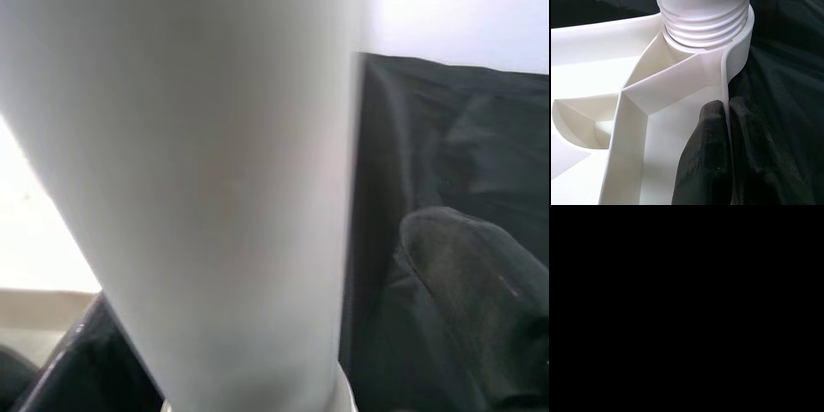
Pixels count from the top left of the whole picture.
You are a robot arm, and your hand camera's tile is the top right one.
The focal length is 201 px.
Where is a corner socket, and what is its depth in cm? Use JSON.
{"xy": [708, 21], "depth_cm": 9.9}
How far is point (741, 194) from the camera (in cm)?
6.3
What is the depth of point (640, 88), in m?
0.12
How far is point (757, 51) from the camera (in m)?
0.15
